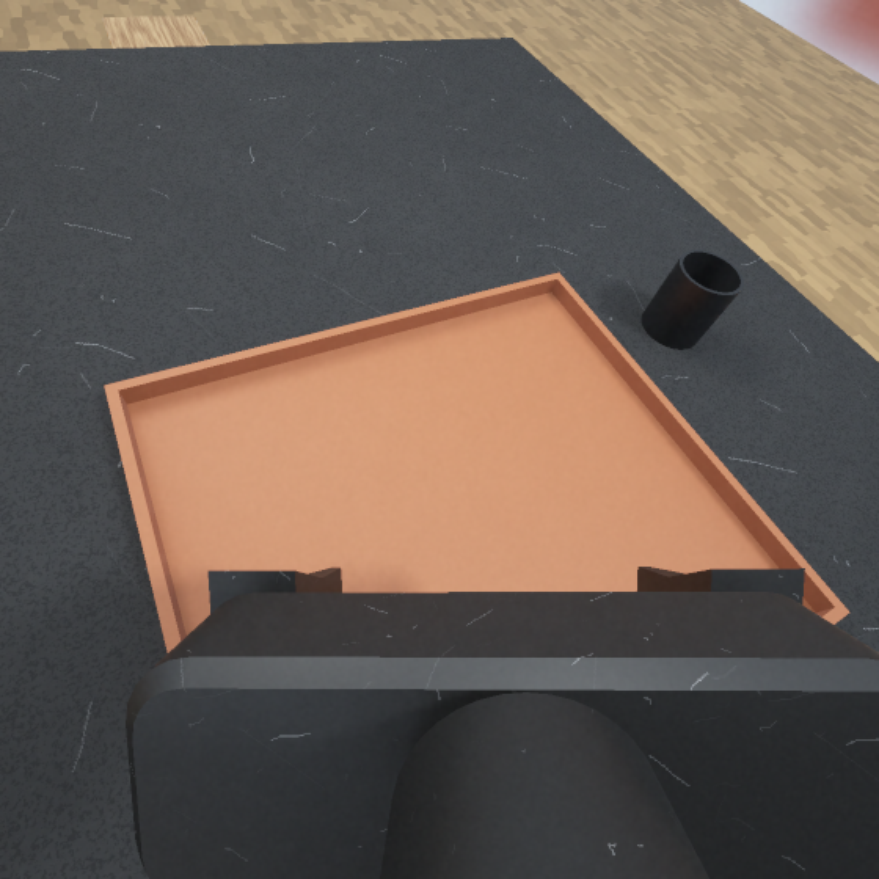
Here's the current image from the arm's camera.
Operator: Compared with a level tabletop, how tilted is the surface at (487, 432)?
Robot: 0°
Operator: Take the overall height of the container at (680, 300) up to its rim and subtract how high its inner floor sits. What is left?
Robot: 5 cm
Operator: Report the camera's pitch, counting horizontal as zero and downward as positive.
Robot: 57°
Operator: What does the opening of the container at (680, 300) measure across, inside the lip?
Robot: 4 cm
